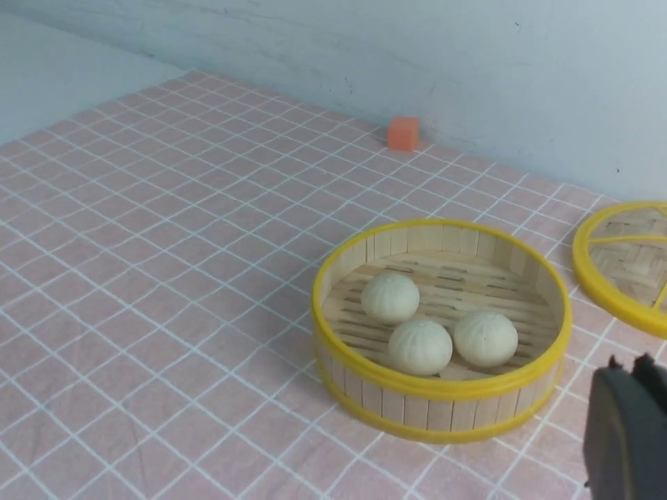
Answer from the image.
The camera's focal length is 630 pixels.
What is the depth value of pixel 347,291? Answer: 0.562 metres.
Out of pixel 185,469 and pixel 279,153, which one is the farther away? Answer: Pixel 279,153.
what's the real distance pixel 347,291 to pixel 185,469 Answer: 0.194 metres.
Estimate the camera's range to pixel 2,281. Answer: 0.702 metres.
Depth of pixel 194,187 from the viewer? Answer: 0.836 metres.
